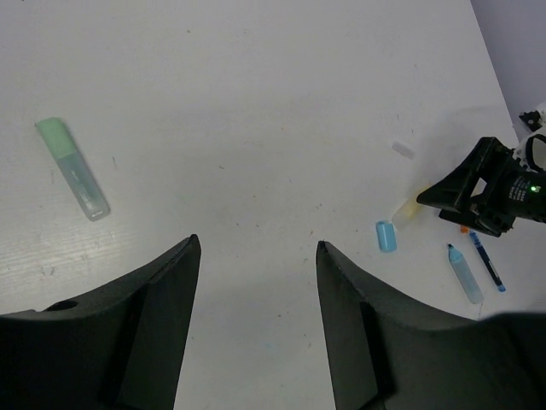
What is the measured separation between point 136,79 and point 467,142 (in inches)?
21.94

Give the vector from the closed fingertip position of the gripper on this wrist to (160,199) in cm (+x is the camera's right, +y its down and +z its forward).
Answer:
(-12.5, -2.7, 24.6)

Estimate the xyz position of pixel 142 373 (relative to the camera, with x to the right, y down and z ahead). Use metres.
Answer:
(-0.034, 0.043, 0.086)

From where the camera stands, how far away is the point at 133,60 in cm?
41.4

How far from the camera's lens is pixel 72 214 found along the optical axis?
359mm

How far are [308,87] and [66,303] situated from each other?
18.95 inches

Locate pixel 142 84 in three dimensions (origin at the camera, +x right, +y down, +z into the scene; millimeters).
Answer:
(-161, -153, 413)

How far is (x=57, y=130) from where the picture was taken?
1.167 ft

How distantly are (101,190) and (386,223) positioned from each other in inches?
15.03

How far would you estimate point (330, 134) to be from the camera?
49.9 centimetres

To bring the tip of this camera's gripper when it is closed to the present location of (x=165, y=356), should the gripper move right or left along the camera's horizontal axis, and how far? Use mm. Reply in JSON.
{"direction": "left", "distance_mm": 27}

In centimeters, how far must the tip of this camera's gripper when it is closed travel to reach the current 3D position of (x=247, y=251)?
27.5

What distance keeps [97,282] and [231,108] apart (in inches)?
10.54

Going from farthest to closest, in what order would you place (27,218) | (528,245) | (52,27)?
(528,245) → (52,27) → (27,218)

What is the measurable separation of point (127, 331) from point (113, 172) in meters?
0.34

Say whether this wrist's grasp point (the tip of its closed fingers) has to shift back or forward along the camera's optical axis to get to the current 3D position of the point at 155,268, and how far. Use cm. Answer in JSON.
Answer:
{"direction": "back", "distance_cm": 4.5}

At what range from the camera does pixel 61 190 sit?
35.9 centimetres

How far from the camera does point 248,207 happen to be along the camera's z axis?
432 mm

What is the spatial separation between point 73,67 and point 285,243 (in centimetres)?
33.2

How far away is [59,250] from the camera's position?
1.144ft

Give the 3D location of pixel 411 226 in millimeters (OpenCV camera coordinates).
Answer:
(218, 30, 519)

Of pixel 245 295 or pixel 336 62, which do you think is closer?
pixel 245 295

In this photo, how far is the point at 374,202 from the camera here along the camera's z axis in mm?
504

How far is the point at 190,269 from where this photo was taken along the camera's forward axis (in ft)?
0.43

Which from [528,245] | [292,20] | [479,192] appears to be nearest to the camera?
[479,192]

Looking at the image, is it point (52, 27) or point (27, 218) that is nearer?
point (27, 218)

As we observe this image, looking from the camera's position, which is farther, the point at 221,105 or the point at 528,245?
the point at 528,245
